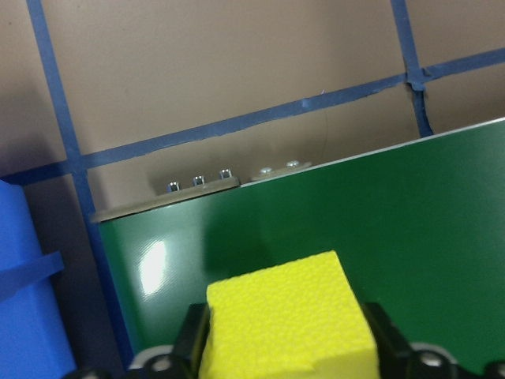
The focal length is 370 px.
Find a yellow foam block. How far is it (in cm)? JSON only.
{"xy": [318, 339], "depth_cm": 12.7}
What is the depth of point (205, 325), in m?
0.136
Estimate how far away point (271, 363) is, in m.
0.121
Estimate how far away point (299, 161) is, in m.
0.270
